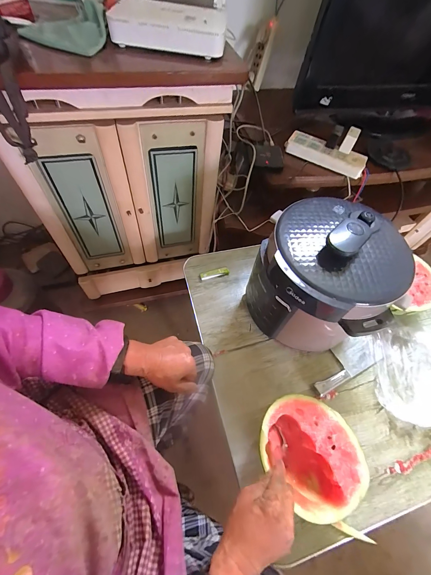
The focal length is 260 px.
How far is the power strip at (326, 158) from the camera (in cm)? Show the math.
Edge pixels: (287, 140), (363, 169)
Physical span ≈ 23.8 cm
Apparent span = √((363 - 287)² + (169 - 140)²) = 81 px
Distance from the camera = focal length · physical span / apparent span = 260 · 23.8 / 81 = 76.4 cm
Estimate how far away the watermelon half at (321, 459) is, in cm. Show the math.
Edge pixels: (312, 397), (313, 523)
Physical span ≈ 23.0 cm
Apparent span = √((313 - 312)² + (523 - 397)²) = 126 px
Distance from the camera = focal length · physical span / apparent span = 260 · 23.0 / 126 = 47.5 cm
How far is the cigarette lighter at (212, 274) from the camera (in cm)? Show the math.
Edge pixels: (199, 277), (229, 270)
Physical span ≈ 8.5 cm
Apparent span = √((229 - 199)² + (277 - 270)²) = 31 px
Distance from the camera = focal length · physical span / apparent span = 260 · 8.5 / 31 = 71.3 cm
